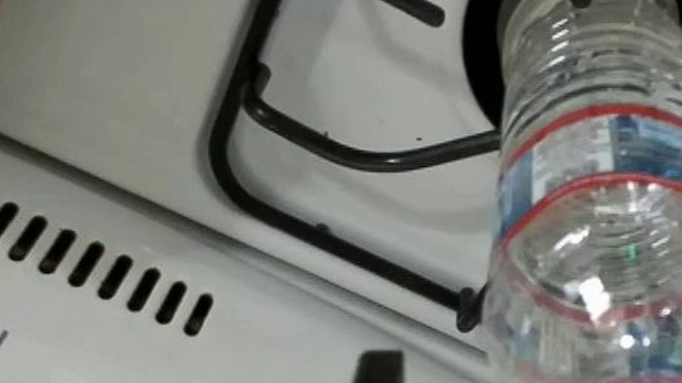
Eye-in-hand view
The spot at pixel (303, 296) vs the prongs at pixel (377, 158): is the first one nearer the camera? no
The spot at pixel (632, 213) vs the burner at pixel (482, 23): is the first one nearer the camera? yes
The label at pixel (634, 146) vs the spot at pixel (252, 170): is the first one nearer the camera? yes
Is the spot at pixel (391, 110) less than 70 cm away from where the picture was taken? yes
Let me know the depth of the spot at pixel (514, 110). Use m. 0.274 m
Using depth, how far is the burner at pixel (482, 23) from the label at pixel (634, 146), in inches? 5.7 in
